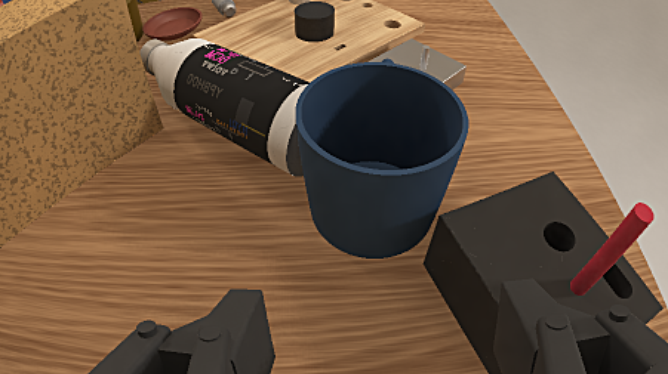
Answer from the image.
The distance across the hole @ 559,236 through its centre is 1.9 centimeters.
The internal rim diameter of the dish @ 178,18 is 6.4 centimeters.
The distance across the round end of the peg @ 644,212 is 0.9 centimeters.
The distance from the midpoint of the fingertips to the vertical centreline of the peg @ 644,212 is 10.9 centimeters.
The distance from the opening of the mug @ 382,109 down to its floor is 7.8 centimeters.
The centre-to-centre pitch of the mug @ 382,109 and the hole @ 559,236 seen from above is 10.9 centimeters.
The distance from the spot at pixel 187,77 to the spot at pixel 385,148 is 14.8 centimeters.
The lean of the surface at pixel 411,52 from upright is 90°.
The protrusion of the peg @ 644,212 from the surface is 6.0 centimeters.
